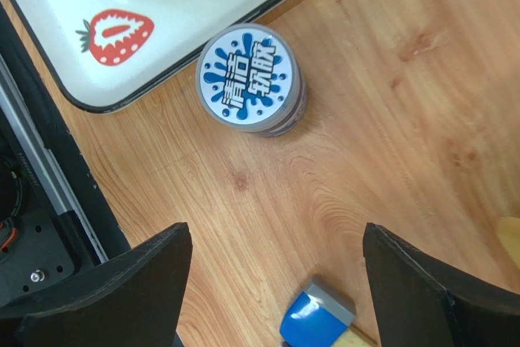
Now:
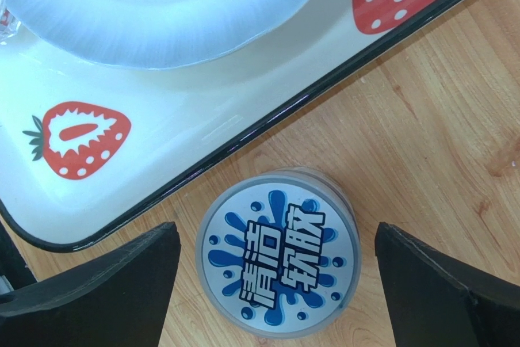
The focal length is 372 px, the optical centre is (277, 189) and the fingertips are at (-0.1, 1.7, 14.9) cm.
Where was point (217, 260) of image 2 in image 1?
[208, 79]
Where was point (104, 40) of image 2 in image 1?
out of view
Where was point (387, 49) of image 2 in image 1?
out of view
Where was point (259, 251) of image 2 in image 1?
[235, 72]
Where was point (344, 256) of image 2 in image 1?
[286, 73]
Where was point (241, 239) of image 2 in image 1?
[224, 64]
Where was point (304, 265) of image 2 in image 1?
[262, 80]
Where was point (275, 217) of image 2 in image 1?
[246, 50]
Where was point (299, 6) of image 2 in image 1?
out of view
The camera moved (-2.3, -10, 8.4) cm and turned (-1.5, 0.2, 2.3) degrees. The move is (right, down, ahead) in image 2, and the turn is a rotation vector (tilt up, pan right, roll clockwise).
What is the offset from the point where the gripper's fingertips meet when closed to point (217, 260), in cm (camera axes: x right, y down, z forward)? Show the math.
Match in image 1: (208, 79)
Lens distortion: small
Without the rotation = (208, 79) rotated by (1.5, -0.2, -2.3) degrees = (201, 71)
Parallax in y = 71 - 260 = -189 px
Pixels from centre = 71 - 189 = -118 px
Depth = (focal length * move down - pixels from centre * move ahead) / parallax = (372 * (-10) - (-118) * 8.4) / (-189) = (-3720 - (-991.2)) / (-189) = -2728.8 / (-189) = 14.4 cm
Right of the camera = (x - centre x) * depth / focal length = (217 - 277) * 14.4 / 372 = -2.3 cm
Down from the camera = (y - centre y) * depth / focal length = (260 - 189) * 14.4 / 372 = 2.7 cm
From the fingertips = (right, down, depth) - fingertips = (-2.3, 2.7, 14.4) - (-0.1, 1.7, 14.9) = (-2.2, 1.0, -0.5) cm
If I closed now, would that point be between the fingertips? maybe
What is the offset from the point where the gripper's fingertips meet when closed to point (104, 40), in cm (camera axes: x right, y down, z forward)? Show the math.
Match in image 1: out of view, so can't triangulate
Estimated depth: about 17.1 cm
Right of the camera = (x - centre x) * depth / focal length = (104 - 277) * 17.1 / 372 = -8.0 cm
Down from the camera = (y - centre y) * depth / focal length = (40 - 189) * 17.1 / 372 = -6.8 cm
From the fingertips = (right, down, depth) - fingertips = (-8.0, -6.8, 17.1) - (-0.1, 1.7, 14.9) = (-7.9, -8.5, 2.2) cm
If I closed now, would that point be between the fingertips? no
